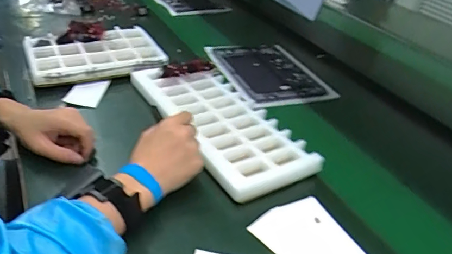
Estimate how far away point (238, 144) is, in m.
0.670
